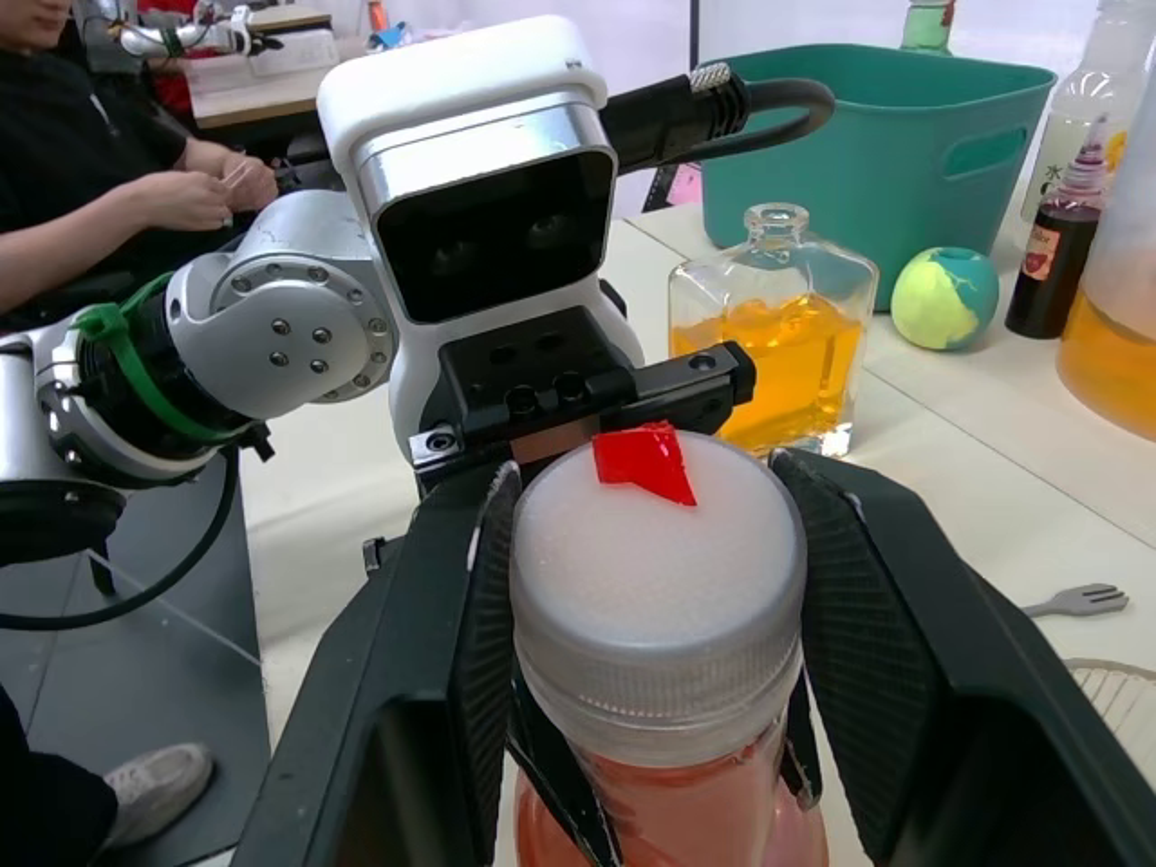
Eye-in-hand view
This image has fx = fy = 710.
Question: Looking at the white cap at x=656, y=605, how wide is it? Tell me briefly.
Answer: I'd put it at 1.3 inches.

Question: Checking: how far is the juice bottle at x=792, y=297 from my camera right now? Tell me briefly.
Answer: The depth is 13.5 inches.

Question: Distance from the juice bottle at x=792, y=297 to the white cap at x=656, y=605? Tell me briefly.
Answer: Straight line: 11.5 inches.

